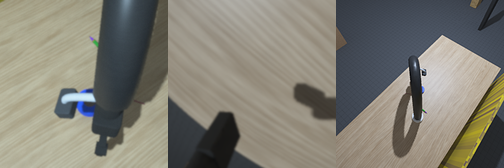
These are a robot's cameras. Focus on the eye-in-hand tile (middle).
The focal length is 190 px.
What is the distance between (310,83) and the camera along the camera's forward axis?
16.4cm

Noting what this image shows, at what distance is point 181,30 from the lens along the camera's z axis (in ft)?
0.619

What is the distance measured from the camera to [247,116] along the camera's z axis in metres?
0.208

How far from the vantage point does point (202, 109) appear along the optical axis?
8.97 inches

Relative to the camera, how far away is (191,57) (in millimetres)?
199

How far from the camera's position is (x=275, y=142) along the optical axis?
0.214 m

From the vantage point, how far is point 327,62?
15.0cm

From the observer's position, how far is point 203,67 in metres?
0.198
